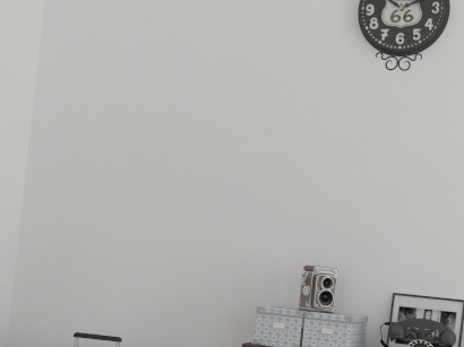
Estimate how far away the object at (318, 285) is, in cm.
344.0
